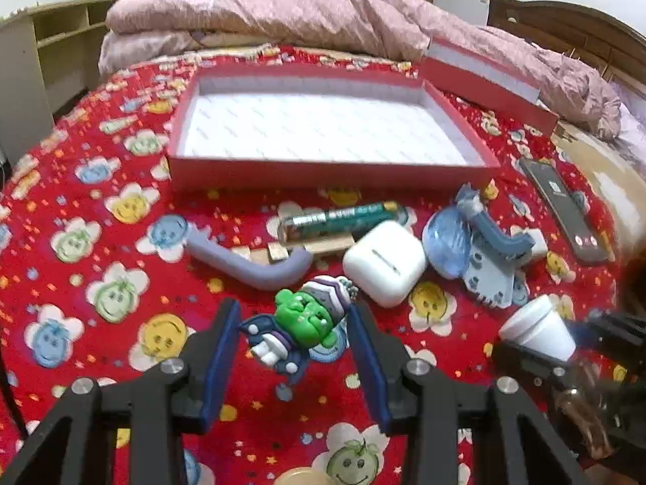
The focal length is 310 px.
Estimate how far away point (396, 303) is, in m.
0.165
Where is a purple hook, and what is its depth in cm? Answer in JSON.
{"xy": [247, 266], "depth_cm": 16.8}
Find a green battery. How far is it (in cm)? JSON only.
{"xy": [340, 219], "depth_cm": 19.1}
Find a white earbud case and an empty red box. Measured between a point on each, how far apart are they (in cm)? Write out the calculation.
White earbud case: pixel (385, 262), depth ≈ 17.1 cm
Empty red box: pixel (325, 125), depth ≈ 29.2 cm
Gap across the image ≈ 12.1 cm
Depth gap = 29.2 - 17.1 = 12.1 cm
Straight-line distance = √(gap across the image² + depth gap²) = √(12.1² + 12.1²) = 17.1 cm
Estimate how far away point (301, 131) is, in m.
0.281
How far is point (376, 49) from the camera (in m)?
0.720
